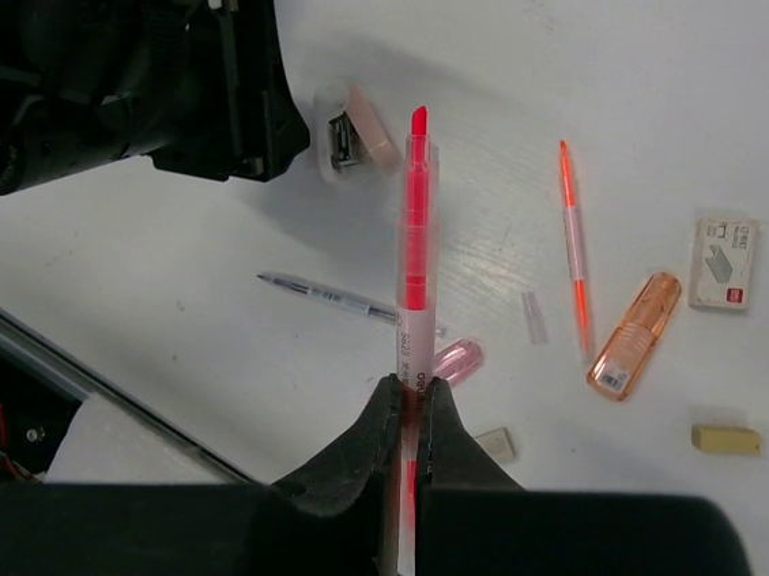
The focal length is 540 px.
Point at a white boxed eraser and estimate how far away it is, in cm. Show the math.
Location: (722, 262)
Endpoints: (716, 307), (728, 219)
Apparent size = sqrt((728 - 716)**2 + (307 - 219)**2) = 89 px
Real size ~ 5.3 cm
Depth = focal length * real size / apparent size = 540 * 5.3 / 89 = 32.2 cm
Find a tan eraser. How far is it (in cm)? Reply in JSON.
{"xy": [711, 439], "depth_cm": 31.2}
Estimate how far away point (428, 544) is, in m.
0.033
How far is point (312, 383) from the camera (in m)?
0.387
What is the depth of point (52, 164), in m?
0.200
